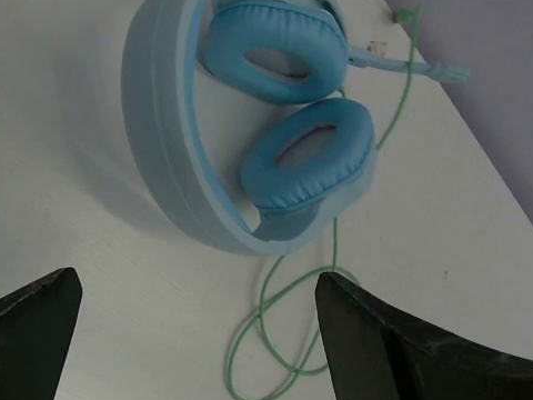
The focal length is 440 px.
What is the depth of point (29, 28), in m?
0.27
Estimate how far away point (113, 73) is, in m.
0.30
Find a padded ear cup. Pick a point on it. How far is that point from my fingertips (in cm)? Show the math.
Where the fingertips would meet: pixel (195, 281), depth ≈ 14.9 cm
Padded ear cup: pixel (307, 33), depth ≈ 27.2 cm
Ahead = object depth - fingertip depth = 27.2 - 14.9 = 12.3 cm
Right of the fingertips ≈ 6.5 cm
Down from the fingertips ≈ -14.1 cm
Straight-line distance = √(ahead² + right² + down²) = √(12.3² + 6.5² + (-14.1)²) = 19.8 cm
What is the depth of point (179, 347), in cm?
33.1
